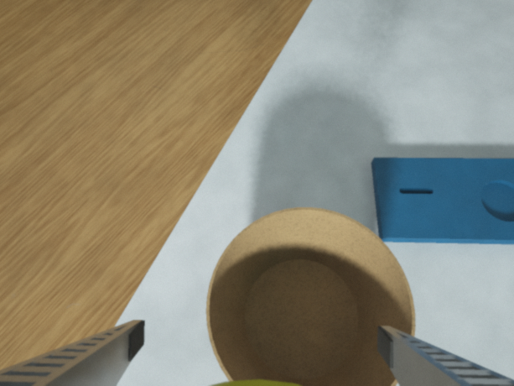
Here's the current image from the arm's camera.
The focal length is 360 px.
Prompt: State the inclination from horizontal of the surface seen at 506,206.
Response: 0 degrees.

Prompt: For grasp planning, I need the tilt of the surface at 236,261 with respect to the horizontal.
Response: 82 degrees.

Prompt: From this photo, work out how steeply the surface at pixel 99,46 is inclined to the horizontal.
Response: 0 degrees.

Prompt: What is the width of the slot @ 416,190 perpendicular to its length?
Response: 0.5 centimeters.

